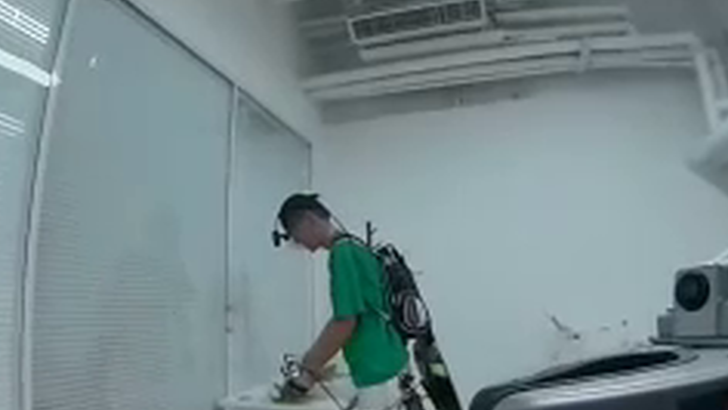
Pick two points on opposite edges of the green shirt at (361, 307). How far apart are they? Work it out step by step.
Physical size ≈ 61.0 cm
Edges: (343, 240), (382, 380)
Size in pixels = √((382 − 343)² + (380 − 240)²) = 145 px
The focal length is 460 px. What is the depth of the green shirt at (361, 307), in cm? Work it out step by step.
Depth = focal length × physical size ÷ size in pixels = 460 × 61.0 ÷ 145 = 193.5 cm
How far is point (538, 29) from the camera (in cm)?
285.1
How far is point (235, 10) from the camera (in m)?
2.438
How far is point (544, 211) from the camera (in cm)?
304.4
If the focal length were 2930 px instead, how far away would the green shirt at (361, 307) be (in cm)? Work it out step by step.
Depth = focal length × physical size ÷ size in pixels = 2930 × 61.0 ÷ 145 = 1232.6 cm
